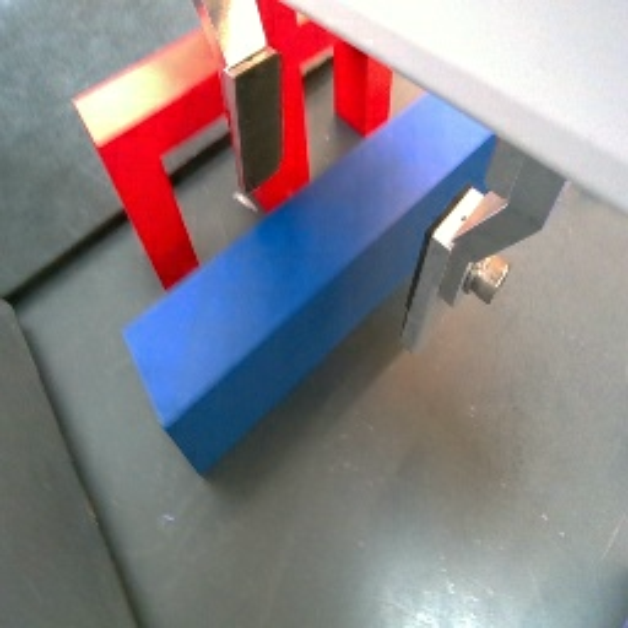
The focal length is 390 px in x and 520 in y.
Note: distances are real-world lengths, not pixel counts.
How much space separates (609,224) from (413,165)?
10.9cm

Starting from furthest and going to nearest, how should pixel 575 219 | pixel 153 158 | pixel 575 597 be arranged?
pixel 575 219, pixel 153 158, pixel 575 597

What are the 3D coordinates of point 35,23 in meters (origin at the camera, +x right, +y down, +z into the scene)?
(-0.139, -0.113, 0.196)

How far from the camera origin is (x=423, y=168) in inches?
6.50

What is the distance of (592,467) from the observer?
14.2 cm

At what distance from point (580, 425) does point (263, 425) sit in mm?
125

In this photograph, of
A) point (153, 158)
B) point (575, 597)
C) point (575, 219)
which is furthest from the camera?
point (575, 219)

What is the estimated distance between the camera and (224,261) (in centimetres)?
15.1

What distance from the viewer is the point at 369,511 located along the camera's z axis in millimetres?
141

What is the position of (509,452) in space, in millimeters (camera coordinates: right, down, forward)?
(78, 39, 146)

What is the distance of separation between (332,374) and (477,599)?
0.08 m

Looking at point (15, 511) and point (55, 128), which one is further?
point (55, 128)

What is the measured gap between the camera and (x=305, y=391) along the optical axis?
6.49 inches

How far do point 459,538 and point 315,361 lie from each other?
0.07m

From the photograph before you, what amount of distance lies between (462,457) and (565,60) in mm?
116

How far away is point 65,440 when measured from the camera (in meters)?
0.15

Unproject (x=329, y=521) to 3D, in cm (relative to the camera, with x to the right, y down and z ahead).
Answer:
(0.9, 5.6, 14.1)

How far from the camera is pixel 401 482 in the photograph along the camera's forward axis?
0.14 meters

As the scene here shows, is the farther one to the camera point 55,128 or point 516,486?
point 55,128

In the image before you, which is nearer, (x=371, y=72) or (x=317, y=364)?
(x=317, y=364)

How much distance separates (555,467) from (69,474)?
0.18 meters

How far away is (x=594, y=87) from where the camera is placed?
0.05 meters

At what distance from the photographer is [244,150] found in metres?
0.18
